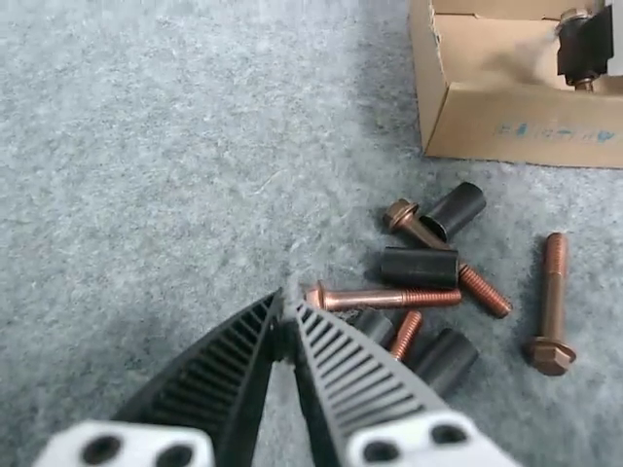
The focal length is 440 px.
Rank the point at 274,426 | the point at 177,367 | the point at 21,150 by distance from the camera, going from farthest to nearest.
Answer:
the point at 21,150 > the point at 274,426 > the point at 177,367

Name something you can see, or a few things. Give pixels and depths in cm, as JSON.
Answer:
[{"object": "loose bolts", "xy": [384, 298], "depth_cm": 20.0}]

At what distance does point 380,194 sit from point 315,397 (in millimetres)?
165

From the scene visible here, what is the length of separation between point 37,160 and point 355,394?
244mm

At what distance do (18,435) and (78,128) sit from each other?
0.17 m

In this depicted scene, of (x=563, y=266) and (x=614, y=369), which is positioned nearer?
(x=614, y=369)

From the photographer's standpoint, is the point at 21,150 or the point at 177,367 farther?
the point at 21,150

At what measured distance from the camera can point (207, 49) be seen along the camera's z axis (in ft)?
1.02

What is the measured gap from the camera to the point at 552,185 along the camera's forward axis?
0.25 metres

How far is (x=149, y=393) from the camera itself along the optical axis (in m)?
0.09

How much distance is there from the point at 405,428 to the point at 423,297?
131mm

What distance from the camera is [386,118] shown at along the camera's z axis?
0.906 feet

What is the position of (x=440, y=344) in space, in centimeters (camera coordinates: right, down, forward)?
(5.4, 4.7, 18.5)

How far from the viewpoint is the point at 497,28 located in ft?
1.08

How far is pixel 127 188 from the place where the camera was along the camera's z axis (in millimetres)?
241

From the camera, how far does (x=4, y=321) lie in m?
0.20

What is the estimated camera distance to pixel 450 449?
0.235ft

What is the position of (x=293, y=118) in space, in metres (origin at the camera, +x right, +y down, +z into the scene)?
(-0.012, -0.072, 0.274)
